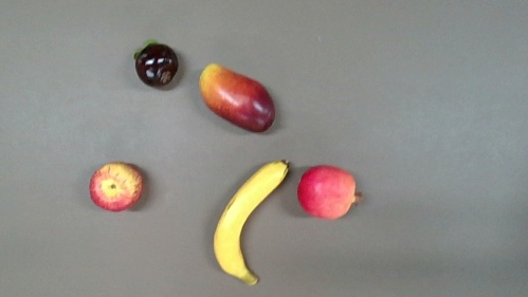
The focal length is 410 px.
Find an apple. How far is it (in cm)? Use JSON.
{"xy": [117, 183], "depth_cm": 57.3}
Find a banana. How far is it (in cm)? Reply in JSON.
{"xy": [270, 174], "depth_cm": 58.0}
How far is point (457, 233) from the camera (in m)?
0.601
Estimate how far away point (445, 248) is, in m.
0.605
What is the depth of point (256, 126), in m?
0.571
